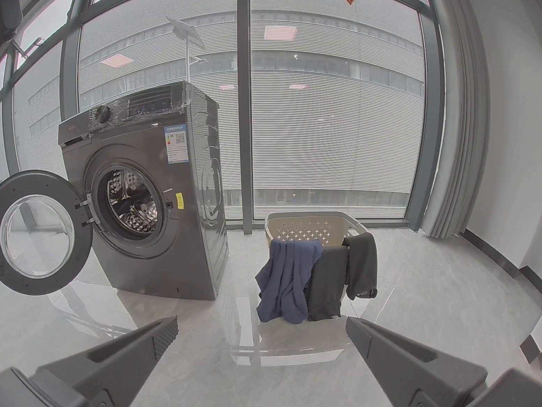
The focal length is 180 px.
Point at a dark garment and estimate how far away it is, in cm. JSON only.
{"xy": [363, 258], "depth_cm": 55.7}
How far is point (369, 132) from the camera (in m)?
1.125
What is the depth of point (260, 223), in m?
1.374
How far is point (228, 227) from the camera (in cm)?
138.7
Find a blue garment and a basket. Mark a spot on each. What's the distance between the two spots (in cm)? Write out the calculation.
Blue garment: pixel (283, 278), depth ≈ 58.0 cm
Basket: pixel (330, 226), depth ≈ 81.1 cm
Offset across the image ≈ 30.5 cm
Depth offset = 81.1 − 58.0 = 23.1 cm
Total distance = √(offset across the image² + depth offset²) = √(30.5² + 23.1²) = 38.3 cm
